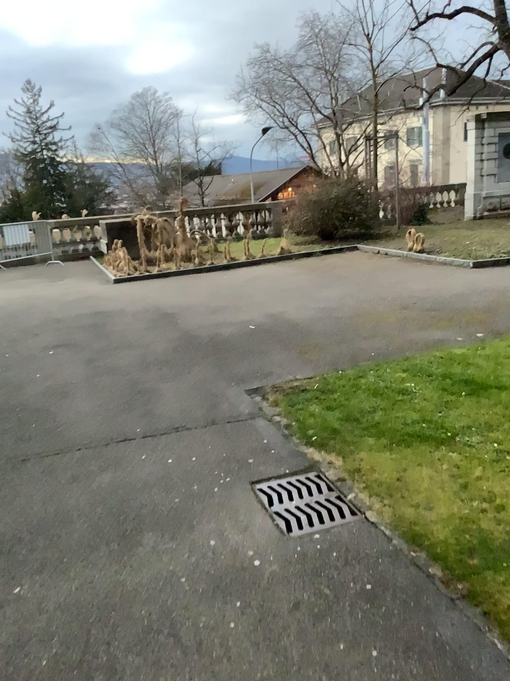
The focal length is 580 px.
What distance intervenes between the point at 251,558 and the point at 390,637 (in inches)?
26.6

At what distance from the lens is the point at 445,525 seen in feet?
8.24

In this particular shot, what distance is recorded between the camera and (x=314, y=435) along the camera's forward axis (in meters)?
3.56

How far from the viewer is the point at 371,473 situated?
3.02 meters

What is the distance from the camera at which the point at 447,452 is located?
3126 mm

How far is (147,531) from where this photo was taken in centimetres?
268

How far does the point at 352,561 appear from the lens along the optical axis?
237 centimetres

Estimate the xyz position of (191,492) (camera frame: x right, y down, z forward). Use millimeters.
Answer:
(-326, 783, 2998)

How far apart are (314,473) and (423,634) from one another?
47.3 inches

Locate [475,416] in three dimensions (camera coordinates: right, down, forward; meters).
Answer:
(1.33, 0.46, 3.52)

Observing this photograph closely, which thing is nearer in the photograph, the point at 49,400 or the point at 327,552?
the point at 327,552

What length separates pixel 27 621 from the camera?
2.16 metres

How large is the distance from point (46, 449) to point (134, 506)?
3.23 feet

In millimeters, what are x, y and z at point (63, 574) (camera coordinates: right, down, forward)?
(-789, 964, 2406)

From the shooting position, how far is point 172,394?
443 cm

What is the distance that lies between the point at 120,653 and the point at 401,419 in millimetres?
2198

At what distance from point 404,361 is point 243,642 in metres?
3.07

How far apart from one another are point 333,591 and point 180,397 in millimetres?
2382

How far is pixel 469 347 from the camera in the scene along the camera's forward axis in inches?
192
